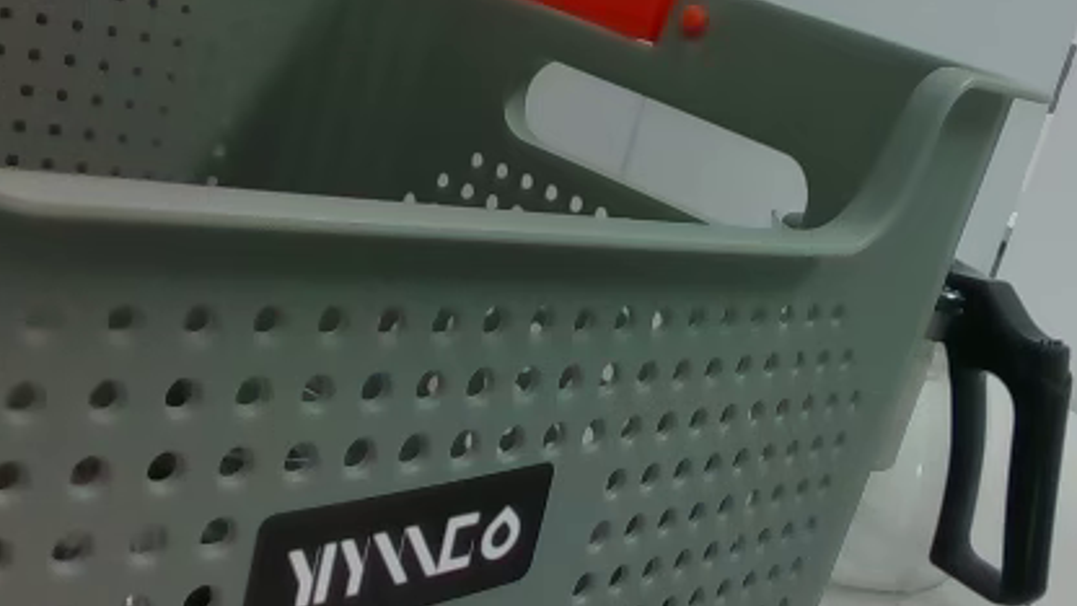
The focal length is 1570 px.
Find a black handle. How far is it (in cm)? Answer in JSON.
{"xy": [990, 337], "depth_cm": 54.0}
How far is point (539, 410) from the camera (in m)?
0.254
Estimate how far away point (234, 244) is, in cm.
19.8
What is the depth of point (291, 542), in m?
0.223
